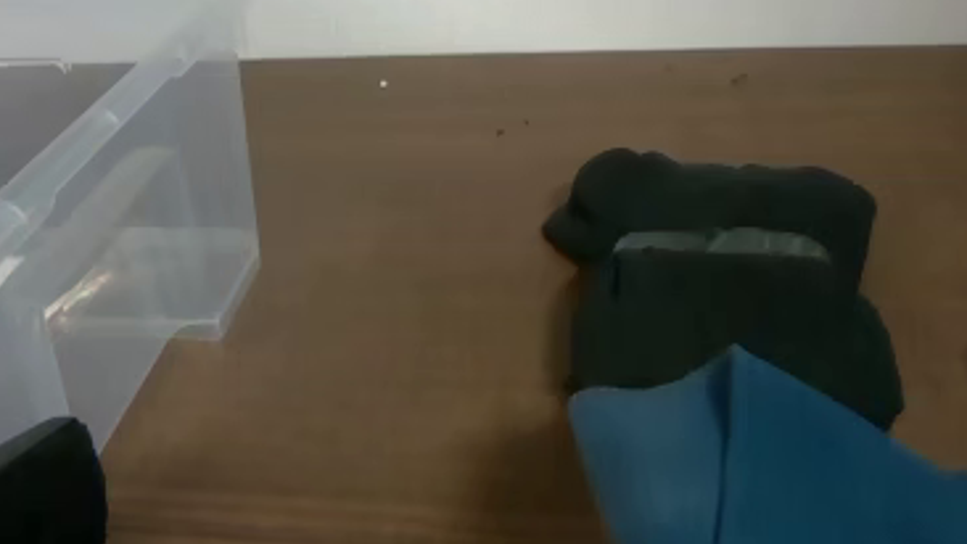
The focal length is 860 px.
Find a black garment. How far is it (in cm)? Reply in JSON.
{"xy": [640, 194], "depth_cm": 40.3}
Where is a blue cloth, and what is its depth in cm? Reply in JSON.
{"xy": [788, 524], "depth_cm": 19.9}
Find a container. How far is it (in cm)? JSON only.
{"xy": [19, 101], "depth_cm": 41.0}
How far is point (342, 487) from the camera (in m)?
0.30
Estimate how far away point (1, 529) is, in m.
0.07
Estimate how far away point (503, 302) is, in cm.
38.7
